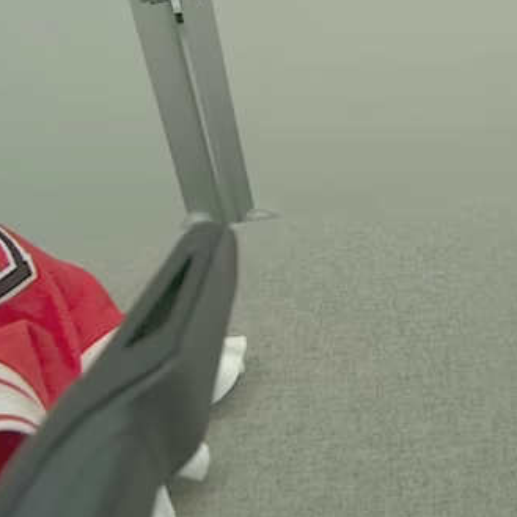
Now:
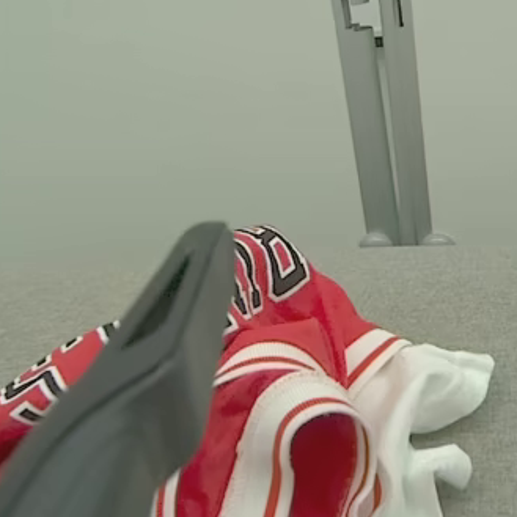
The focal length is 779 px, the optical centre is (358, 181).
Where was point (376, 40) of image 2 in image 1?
[175, 15]
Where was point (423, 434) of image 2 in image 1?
hidden
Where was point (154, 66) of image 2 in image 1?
out of view
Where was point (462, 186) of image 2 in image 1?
[278, 158]
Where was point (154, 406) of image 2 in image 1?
on the gripper
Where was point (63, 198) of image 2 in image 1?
out of view
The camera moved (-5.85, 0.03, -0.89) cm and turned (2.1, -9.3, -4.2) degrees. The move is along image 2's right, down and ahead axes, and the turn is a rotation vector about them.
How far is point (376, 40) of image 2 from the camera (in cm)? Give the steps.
In image 1: (175, 15)
Lens distortion: small
Corrected for the turn = (175, 15) rotated by (-2.1, 9.3, 4.2) degrees = (316, 40)
Parallax in x = 316 − 376 = -60 px
Pixels from centre = 316 − 358 = -42 px
Depth = (focal length × move right − pixels from centre × move ahead) ÷ parallax = (779 × (-5.85) − (-42) × (-0.89)) ÷ (-60) = (-4557.15 − 37.38) ÷ (-60) = -4594.53 ÷ (-60) = 76.6 cm
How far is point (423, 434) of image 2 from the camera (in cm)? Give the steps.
In image 1: hidden, so can't triangulate
Depth by eye ≈ 33.3 cm
